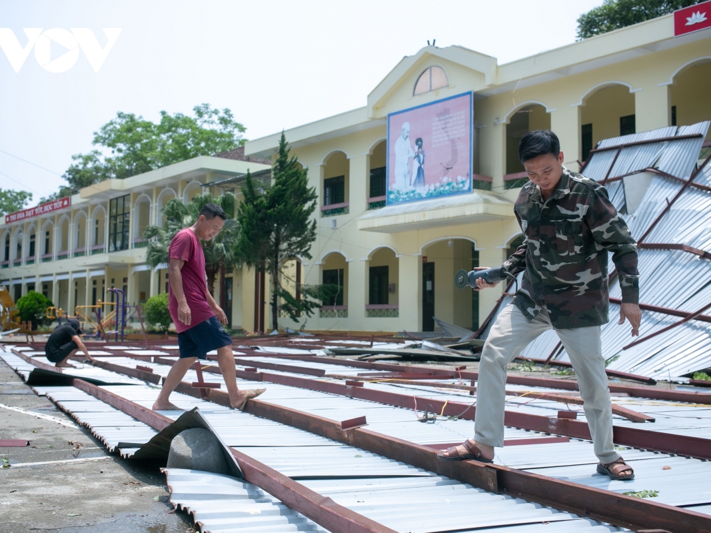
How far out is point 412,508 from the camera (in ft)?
9.53

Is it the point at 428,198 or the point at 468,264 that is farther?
the point at 468,264

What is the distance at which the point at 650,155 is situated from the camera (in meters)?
12.5

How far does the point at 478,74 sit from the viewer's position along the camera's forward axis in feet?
69.6

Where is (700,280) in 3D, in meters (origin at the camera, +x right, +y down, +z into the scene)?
(4.55, 0.19, 9.13)

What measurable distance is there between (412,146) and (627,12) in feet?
47.2

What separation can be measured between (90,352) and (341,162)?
1648cm

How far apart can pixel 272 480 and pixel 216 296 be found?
28.1 metres

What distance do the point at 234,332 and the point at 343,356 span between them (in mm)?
17143

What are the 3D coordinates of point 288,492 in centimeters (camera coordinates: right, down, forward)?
(-29, 97, 301)

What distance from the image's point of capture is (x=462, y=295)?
25.7 meters

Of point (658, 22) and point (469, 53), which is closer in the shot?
point (658, 22)

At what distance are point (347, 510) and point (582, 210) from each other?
177 cm

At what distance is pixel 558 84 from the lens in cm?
2024

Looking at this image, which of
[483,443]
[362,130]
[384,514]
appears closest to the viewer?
[384,514]

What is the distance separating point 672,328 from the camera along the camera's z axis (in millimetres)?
8671

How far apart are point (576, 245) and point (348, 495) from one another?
1591 millimetres

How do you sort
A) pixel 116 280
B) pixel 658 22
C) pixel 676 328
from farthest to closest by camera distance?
pixel 116 280, pixel 658 22, pixel 676 328

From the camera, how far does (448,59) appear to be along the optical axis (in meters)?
21.8

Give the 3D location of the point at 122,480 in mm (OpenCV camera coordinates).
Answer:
(-1328, 1220, 3975)

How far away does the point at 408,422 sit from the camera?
515cm

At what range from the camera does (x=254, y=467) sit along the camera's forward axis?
11.1 ft

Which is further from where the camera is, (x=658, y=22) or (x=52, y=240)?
(x=52, y=240)
